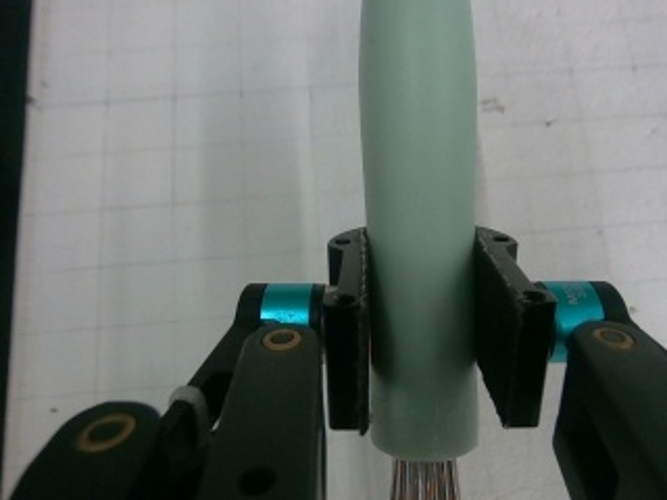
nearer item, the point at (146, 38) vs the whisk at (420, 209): whisk at (420, 209)
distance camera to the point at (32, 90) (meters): 0.166
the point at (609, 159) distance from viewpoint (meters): 0.149
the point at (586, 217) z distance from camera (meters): 0.145
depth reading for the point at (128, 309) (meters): 0.149
